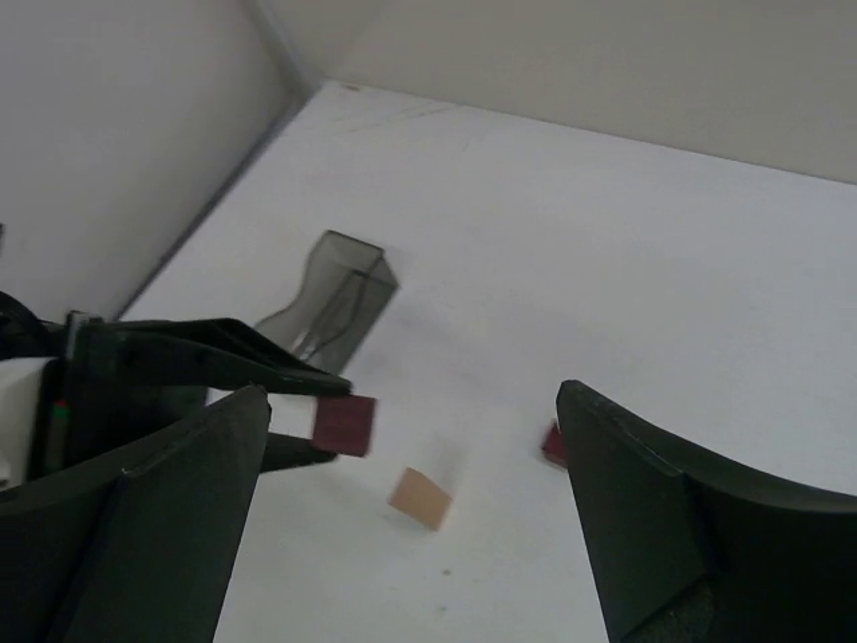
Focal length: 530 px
Moving straight along its axis, the tool tip reaches the level of the small dark reddish-brown block at [343, 418] after 56 millimeters.
To line up with the small dark reddish-brown block at [343, 418], the gripper must shift left.
